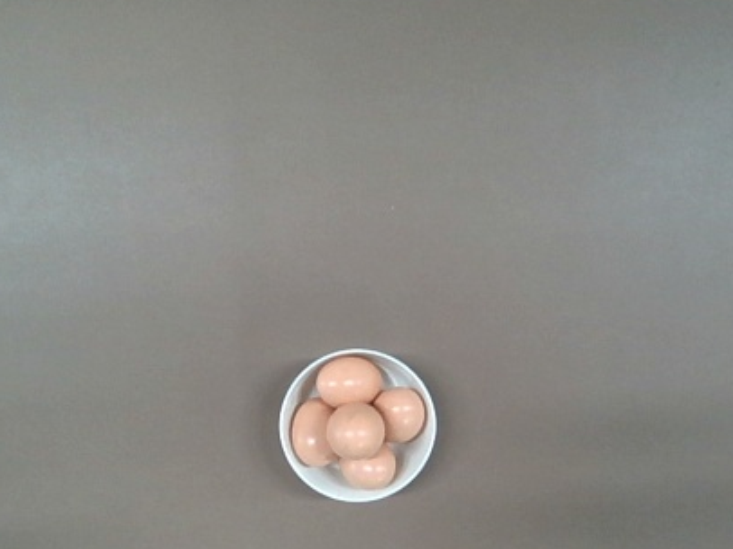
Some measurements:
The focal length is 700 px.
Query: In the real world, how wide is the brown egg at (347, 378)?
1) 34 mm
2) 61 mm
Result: 1
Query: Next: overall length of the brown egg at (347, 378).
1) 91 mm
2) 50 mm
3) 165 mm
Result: 2
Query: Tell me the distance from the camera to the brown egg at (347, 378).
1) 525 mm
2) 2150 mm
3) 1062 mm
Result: 1
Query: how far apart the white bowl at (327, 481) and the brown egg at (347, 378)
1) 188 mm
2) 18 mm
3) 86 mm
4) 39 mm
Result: 3
